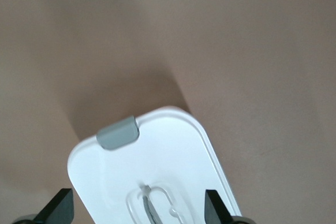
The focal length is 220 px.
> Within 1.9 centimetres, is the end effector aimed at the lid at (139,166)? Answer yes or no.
No.
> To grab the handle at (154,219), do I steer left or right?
Right.
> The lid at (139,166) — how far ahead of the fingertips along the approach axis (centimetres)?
17.8 centimetres.
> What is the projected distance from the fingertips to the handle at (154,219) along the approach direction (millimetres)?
182 millimetres.
